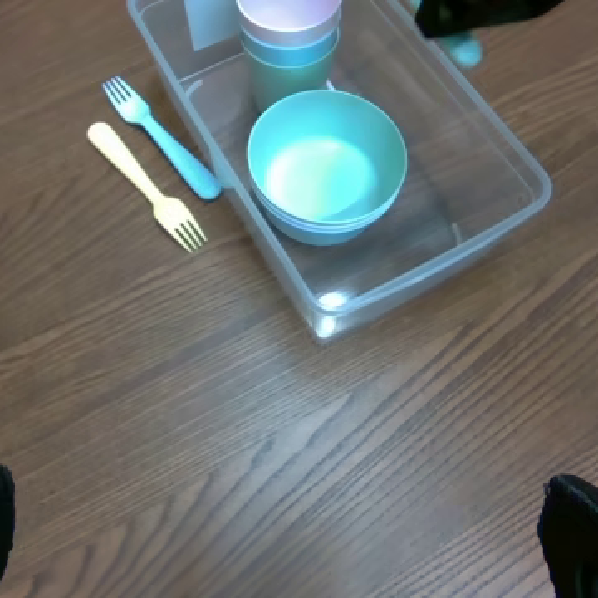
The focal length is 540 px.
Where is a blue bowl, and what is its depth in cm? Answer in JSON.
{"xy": [274, 55], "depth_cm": 39.6}
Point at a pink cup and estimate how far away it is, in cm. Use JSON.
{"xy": [294, 24], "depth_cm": 37.7}
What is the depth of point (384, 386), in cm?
40.6
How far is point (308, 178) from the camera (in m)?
0.45
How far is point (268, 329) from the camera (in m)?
0.42
